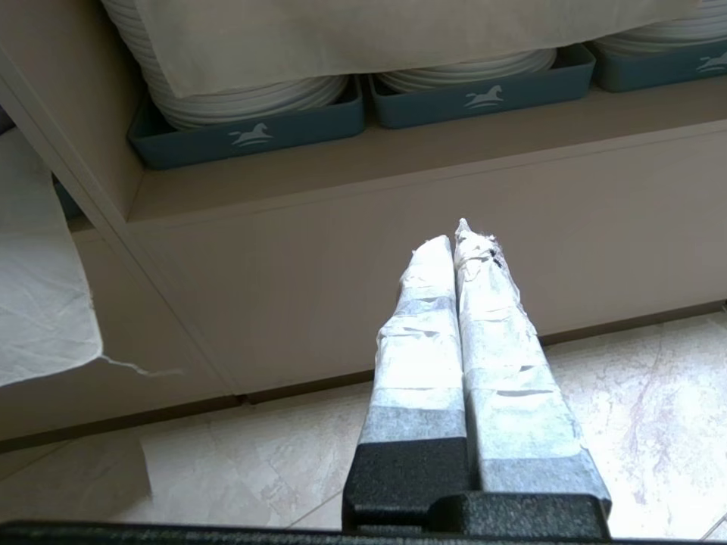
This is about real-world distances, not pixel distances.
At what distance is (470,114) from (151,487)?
69.5 cm

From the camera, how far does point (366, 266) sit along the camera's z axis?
59.3 cm

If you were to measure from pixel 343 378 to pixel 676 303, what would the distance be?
535 mm

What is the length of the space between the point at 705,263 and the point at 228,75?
66.2 cm

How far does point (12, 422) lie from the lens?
2.577 ft

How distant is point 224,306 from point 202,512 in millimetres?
320

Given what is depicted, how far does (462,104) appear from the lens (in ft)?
1.773

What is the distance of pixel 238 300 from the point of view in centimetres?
61.5

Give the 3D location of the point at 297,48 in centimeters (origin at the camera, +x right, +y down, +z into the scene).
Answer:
(-6.4, -22.2, 49.3)

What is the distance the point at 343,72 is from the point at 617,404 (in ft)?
1.943

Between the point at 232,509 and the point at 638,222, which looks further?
the point at 232,509

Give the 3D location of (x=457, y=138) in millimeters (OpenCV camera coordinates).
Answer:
(104, -146, 528)

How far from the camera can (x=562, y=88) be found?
0.533m

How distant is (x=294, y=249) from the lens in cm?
56.3

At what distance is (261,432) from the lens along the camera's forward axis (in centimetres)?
78.2

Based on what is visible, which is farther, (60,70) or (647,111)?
(647,111)

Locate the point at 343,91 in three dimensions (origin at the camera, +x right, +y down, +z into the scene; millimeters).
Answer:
(-21, -207, 565)

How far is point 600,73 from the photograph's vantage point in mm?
538

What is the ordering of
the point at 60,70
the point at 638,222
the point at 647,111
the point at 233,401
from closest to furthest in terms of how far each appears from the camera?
the point at 60,70
the point at 647,111
the point at 638,222
the point at 233,401

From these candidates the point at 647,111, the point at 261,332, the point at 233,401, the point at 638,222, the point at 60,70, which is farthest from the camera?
the point at 233,401

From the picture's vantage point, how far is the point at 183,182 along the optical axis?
0.554 meters

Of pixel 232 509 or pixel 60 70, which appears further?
pixel 232 509

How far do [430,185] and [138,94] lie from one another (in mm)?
360
